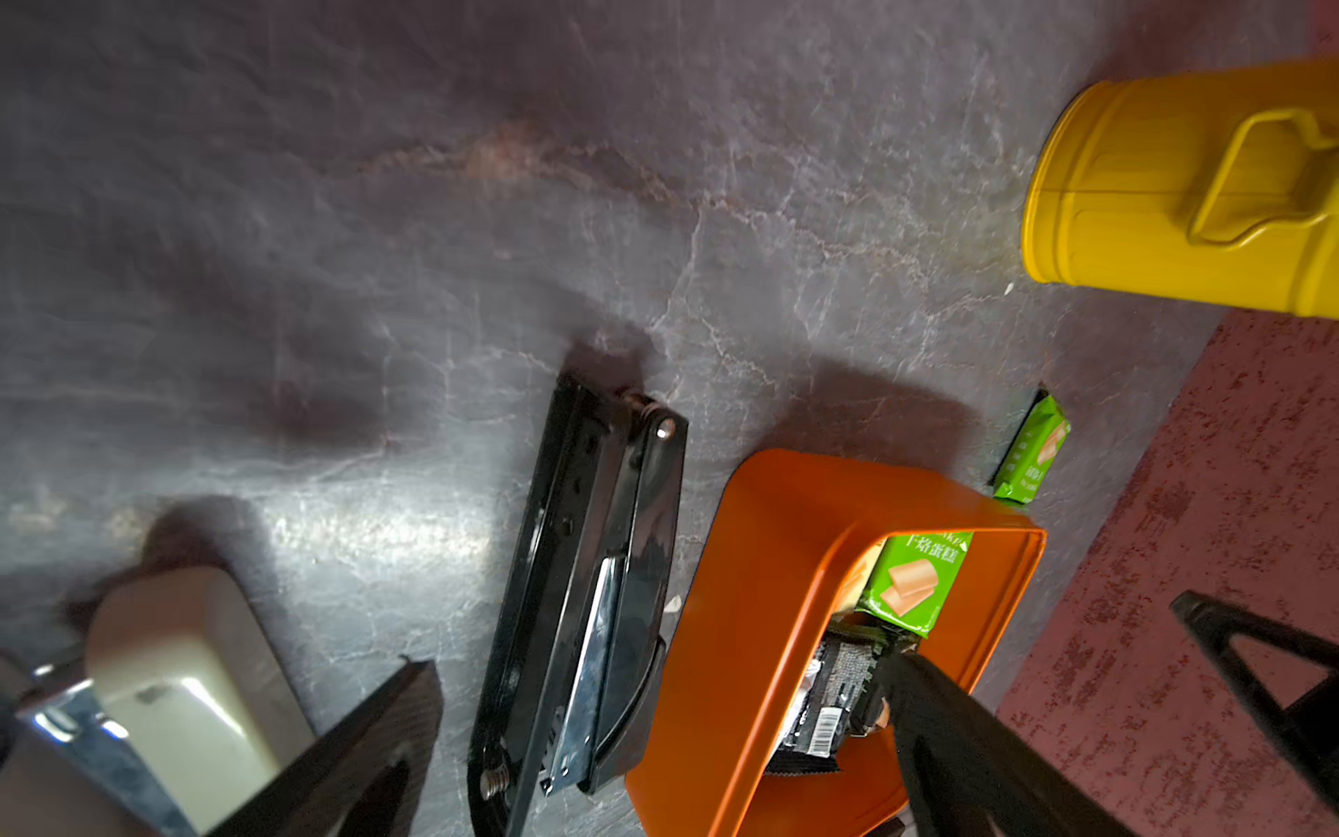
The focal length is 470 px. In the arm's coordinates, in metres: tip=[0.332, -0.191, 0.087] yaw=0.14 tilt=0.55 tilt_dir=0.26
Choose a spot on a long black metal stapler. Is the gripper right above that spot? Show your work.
Long black metal stapler: pixel (574, 699)
Going straight down, the gripper lands at: (584, 558)
Gap right in the picture ≈ -0.003 m
Gap up in the picture ≈ -0.060 m
Picture right, in the arm's axes = (cos(yaw), sin(yaw)) = (cos(0.14), sin(0.14)) = (0.990, 0.140)
Picture up, in the arm's axes = (-sin(yaw), cos(yaw)) = (-0.140, 0.990)
Move = gap right · picture right + gap up · picture up = -0.003 · (0.990, 0.140) + (-0.060) · (-0.140, 0.990) = (0.005, -0.060) m
Target = tip + move = (0.332, -0.191) + (0.005, -0.060) = (0.337, -0.251) m
Length of the move = √(0.005² + (-0.060)²) = 0.060 m
Lined up (within 0.02 m)? 0.060 ≥ 0.02, so no
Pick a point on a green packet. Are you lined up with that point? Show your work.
Green packet: pixel (918, 565)
Going straight down, the gripper lands at: (584, 558)
Gap right in the picture ≈ 0.187 m
Gap up in the picture ≈ -0.085 m
Picture right, in the arm's axes = (cos(yaw), sin(yaw)) = (cos(0.14), sin(0.14)) = (0.990, 0.140)
Picture up, in the arm's axes = (-sin(yaw), cos(yaw)) = (-0.140, 0.990)
Move = gap right · picture right + gap up · picture up = 0.187 · (0.990, 0.140) + (-0.085) · (-0.140, 0.990) = (0.197, -0.058) m
Target = tip + move = (0.332, -0.191) + (0.197, -0.058) = (0.529, -0.249) m
Length of the move = √(0.197² + (-0.058)²) = 0.205 m
Lined up (within 0.02 m)? 0.205 ≥ 0.02, so no
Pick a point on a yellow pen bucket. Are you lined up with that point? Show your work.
Yellow pen bucket: pixel (1183, 196)
Going straight down, the gripper lands at: (584, 558)
Gap right in the picture ≈ 0.252 m
Gap up in the picture ≈ 0.085 m
Picture right, in the arm's axes = (cos(yaw), sin(yaw)) = (cos(0.14), sin(0.14)) = (0.990, 0.140)
Picture up, in the arm's axes = (-sin(yaw), cos(yaw)) = (-0.140, 0.990)
Move = gap right · picture right + gap up · picture up = 0.252 · (0.990, 0.140) + 0.085 · (-0.140, 0.990) = (0.238, 0.119) m
Target = tip + move = (0.332, -0.191) + (0.238, 0.119) = (0.570, -0.072) m
Length of the move = √(0.238² + 0.119²) = 0.266 m
Lined up (within 0.02 m)? 0.266 ≥ 0.02, so no
